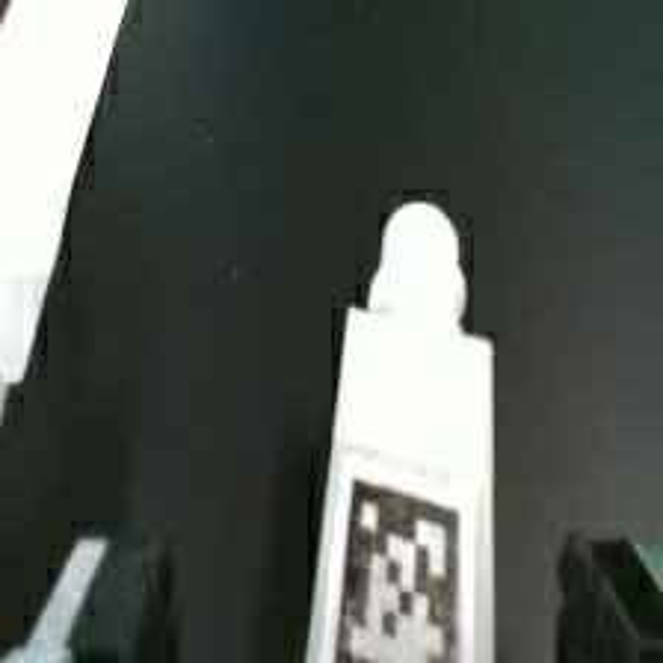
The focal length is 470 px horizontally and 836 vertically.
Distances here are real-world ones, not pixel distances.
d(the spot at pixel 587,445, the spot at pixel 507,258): 3.9cm.
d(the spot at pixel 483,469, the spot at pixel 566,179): 9.5cm.
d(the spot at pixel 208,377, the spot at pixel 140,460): 2.1cm.
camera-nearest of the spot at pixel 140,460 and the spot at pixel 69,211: The spot at pixel 140,460.
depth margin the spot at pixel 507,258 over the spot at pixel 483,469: 5.8cm.
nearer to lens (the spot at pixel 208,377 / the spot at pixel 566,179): The spot at pixel 208,377.
